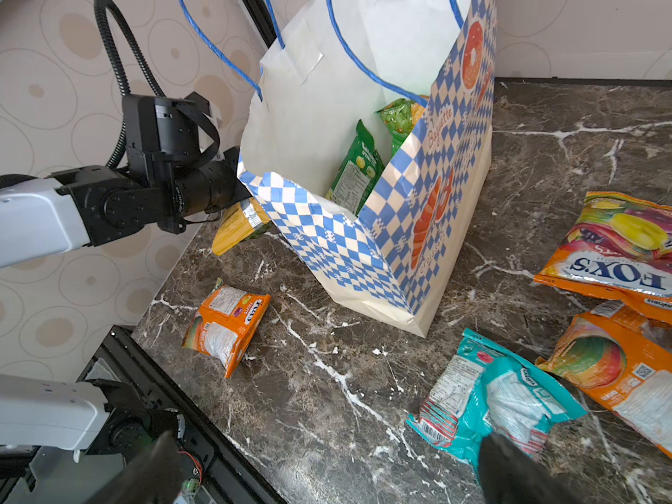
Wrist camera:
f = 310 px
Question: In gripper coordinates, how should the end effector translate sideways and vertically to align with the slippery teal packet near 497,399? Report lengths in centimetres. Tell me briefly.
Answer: Move the gripper 17.7 centimeters right and 17.0 centimeters down.

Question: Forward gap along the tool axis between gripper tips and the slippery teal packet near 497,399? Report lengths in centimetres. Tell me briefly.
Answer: 18.1 centimeters.

